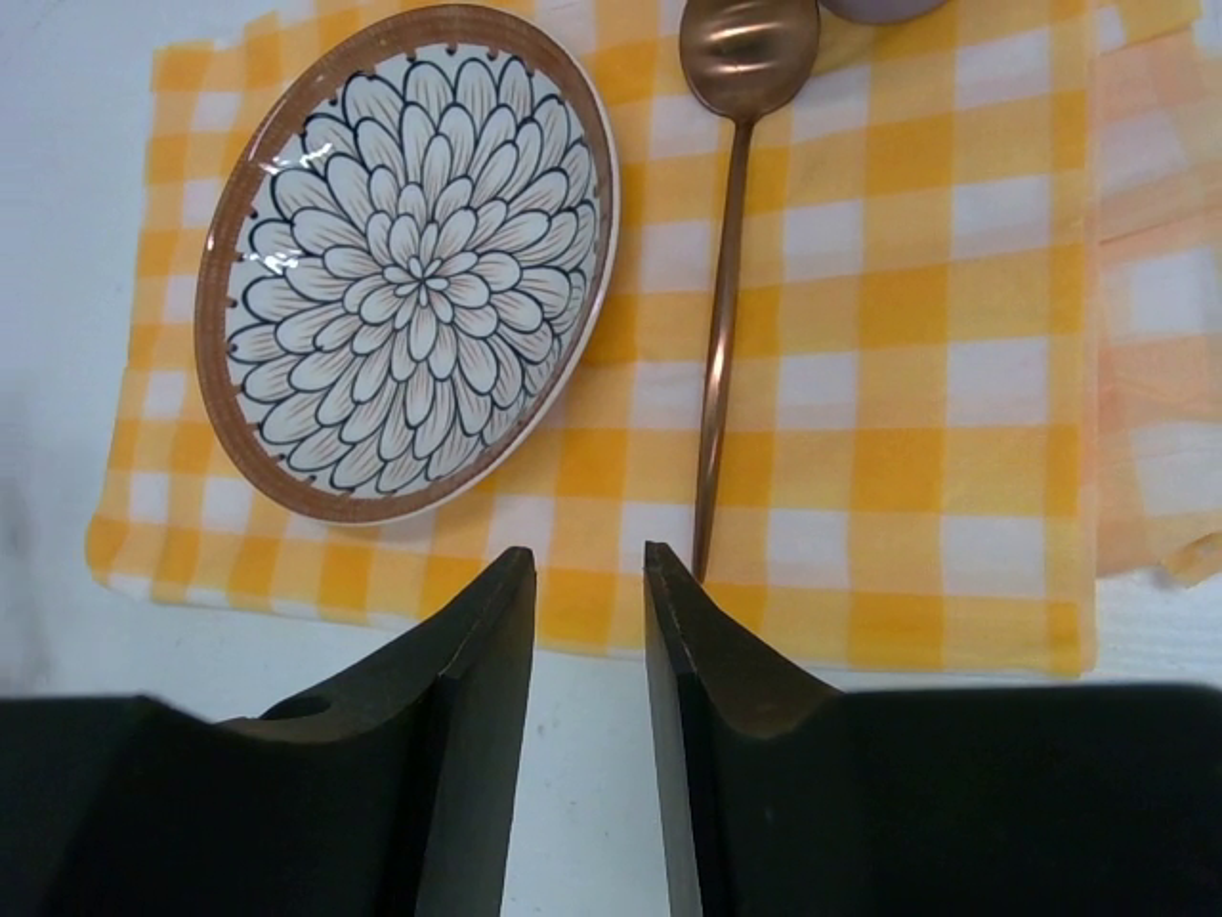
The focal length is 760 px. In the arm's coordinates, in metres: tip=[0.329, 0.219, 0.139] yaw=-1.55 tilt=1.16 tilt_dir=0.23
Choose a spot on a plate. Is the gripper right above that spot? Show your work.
Plate: at (409, 256)
Going straight down, the gripper lands at: (742, 592)
Error right in the picture ≈ -0.131 m
Error up in the picture ≈ 0.144 m
Picture right, in the arm's axes = (cos(yaw), sin(yaw)) = (cos(-1.55), sin(-1.55)) = (0.021, -1.000)
Picture up, in the arm's axes = (-sin(yaw), cos(yaw)) = (1.000, 0.021)
Move = error right · picture right + error up · picture up = -0.131 · (0.021, -1.000) + 0.144 · (1.000, 0.021) = (0.141, 0.134) m
Target = tip + move = (0.329, 0.219) + (0.141, 0.134) = (0.470, 0.353) m
Distance to move = √(0.141² + 0.134²) = 0.195 m
Lined up (within 0.02 m)? 0.195 ≥ 0.02, so no
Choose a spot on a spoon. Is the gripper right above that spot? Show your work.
Spoon: at (749, 52)
Going straight down, the gripper lands at: (742, 592)
Error right in the picture ≈ 0.020 m
Error up in the picture ≈ 0.178 m
Picture right, in the arm's axes = (cos(yaw), sin(yaw)) = (cos(-1.55), sin(-1.55)) = (0.021, -1.000)
Picture up, in the arm's axes = (-sin(yaw), cos(yaw)) = (1.000, 0.021)
Move = error right · picture right + error up · picture up = 0.020 · (0.021, -1.000) + 0.178 · (1.000, 0.021) = (0.178, -0.016) m
Target = tip + move = (0.329, 0.219) + (0.178, -0.016) = (0.507, 0.203) m
Distance to move = √(0.178² + (-0.016)²) = 0.179 m
Lined up (within 0.02 m)? 0.179 ≥ 0.02, so no
